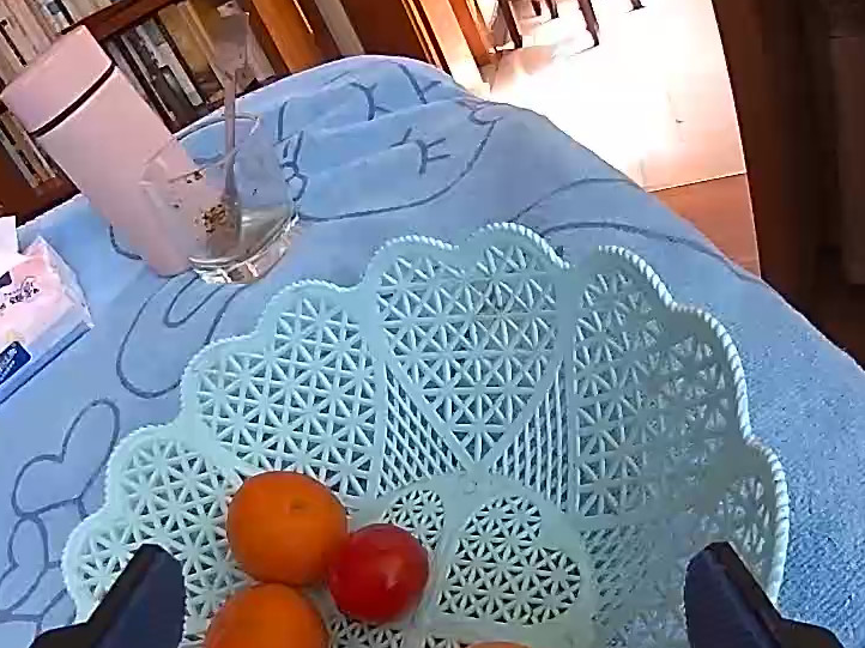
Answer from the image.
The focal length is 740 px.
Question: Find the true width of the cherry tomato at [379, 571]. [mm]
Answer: Roughly 26mm.

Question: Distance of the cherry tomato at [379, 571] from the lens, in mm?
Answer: Roughly 201mm.

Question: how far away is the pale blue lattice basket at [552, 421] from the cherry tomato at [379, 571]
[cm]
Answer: Roughly 7.0cm.

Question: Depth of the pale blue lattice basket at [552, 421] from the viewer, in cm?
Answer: Roughly 22.3cm.

